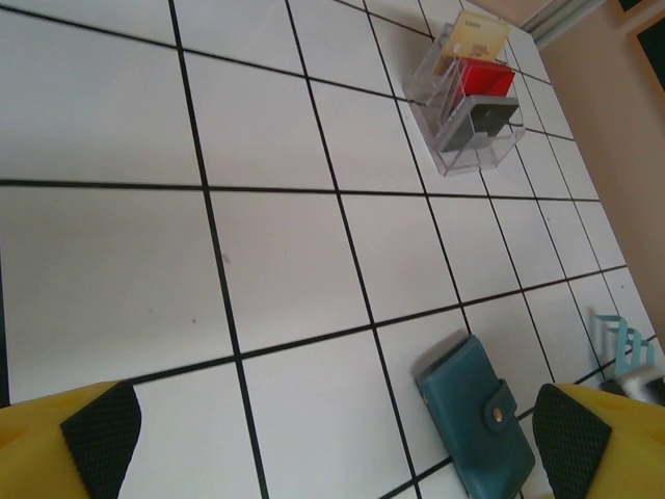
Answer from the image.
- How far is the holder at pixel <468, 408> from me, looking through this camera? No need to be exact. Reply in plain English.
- 285 mm.
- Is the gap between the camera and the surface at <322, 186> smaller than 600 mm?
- Yes.
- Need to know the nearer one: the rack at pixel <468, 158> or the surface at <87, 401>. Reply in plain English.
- Should be the surface at <87, 401>.
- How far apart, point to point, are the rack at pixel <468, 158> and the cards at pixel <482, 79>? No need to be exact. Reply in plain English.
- approx 72 mm
